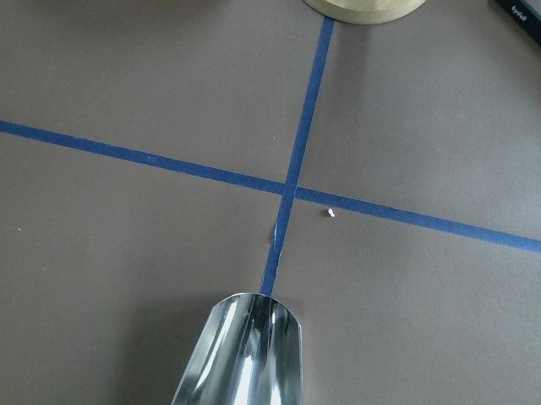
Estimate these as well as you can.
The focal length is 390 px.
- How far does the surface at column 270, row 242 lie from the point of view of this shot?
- ~12.8 in
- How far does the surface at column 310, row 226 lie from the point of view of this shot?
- ~12.9 in
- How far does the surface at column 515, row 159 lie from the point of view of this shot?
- ~13.0 in
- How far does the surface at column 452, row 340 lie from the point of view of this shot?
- ~12.5 in
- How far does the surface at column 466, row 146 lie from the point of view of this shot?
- ~13.1 in
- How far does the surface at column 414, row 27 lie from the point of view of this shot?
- ~13.6 in
